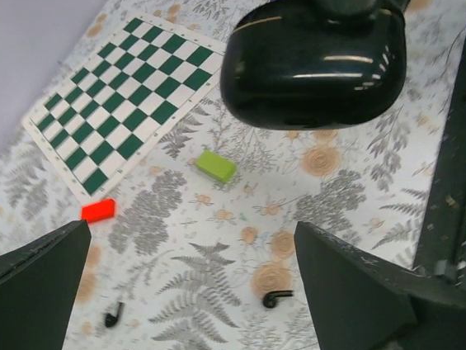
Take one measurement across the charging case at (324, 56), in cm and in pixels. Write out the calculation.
Physical size: about 5.0 cm
Edges: (224, 56), (406, 56)
Size in the image = 406 - 224 = 182 px
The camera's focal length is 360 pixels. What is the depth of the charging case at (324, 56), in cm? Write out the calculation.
Distance = focal length * physical size / size in the image = 360 * 5.0 / 182 = 9.9 cm
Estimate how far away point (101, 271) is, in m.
0.445
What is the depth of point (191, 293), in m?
0.382
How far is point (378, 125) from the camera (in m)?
0.390
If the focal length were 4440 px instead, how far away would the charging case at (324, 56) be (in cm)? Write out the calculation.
Distance = focal length * physical size / size in the image = 4440 * 5.0 / 182 = 122.0 cm
